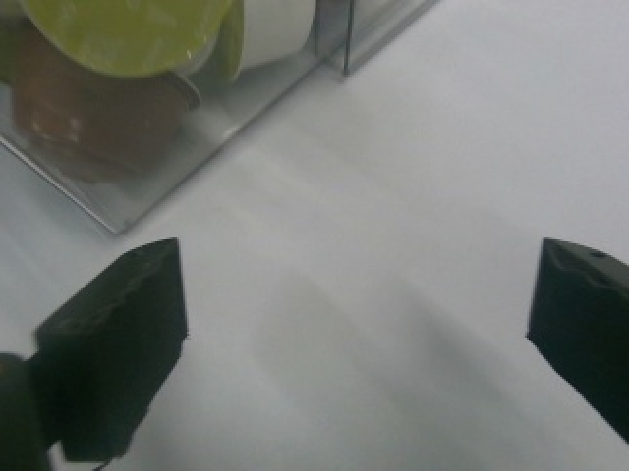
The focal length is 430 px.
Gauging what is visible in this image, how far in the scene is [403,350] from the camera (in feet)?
0.40

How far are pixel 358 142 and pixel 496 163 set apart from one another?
0.05 m

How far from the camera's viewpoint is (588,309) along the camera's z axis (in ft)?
0.25

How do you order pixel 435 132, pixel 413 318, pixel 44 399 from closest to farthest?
pixel 44 399 → pixel 413 318 → pixel 435 132

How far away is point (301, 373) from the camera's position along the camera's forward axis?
0.12 metres

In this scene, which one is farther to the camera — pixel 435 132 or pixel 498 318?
pixel 435 132

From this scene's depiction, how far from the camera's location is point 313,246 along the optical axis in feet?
0.45

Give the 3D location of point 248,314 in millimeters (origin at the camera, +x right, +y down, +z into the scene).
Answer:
(-20, 24, 127)

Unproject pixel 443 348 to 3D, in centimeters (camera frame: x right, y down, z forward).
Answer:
(3.7, 3.3, 12.3)

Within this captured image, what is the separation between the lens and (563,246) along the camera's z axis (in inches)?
3.29

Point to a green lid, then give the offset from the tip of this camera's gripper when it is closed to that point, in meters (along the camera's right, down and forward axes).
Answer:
(124, 24), offset (-0.050, -0.051, -0.022)

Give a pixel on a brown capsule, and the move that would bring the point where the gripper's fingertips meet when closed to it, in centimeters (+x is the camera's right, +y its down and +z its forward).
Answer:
(89, 112), offset (-6.7, -3.7, -0.5)

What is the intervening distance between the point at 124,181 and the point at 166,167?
0.047ft

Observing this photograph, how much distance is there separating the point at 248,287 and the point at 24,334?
66mm

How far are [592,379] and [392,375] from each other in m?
0.05

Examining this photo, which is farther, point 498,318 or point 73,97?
point 498,318

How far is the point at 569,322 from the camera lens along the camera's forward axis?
0.262 ft

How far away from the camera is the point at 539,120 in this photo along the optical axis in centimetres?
16.0

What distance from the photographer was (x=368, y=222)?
0.462 ft
